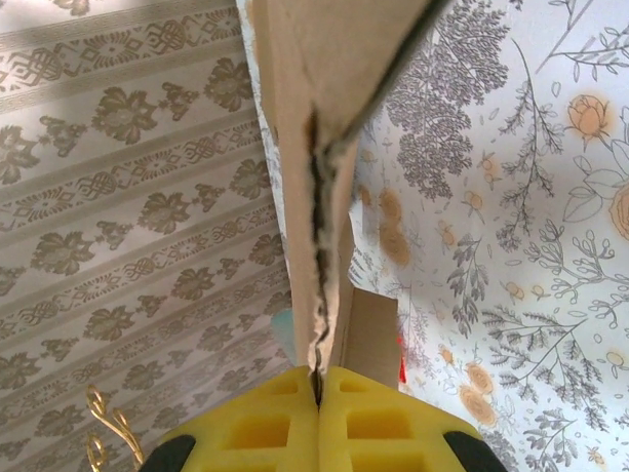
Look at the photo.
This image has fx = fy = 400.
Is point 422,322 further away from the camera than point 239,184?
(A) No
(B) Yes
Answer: (A)
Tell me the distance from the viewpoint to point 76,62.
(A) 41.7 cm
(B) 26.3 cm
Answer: (A)
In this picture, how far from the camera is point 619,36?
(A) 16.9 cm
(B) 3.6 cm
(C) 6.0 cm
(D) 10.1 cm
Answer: (A)
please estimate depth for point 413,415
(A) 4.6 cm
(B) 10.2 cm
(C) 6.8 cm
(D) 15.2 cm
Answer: (C)
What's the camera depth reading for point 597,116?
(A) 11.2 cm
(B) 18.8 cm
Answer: (B)
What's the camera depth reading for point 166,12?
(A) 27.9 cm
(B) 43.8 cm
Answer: (B)
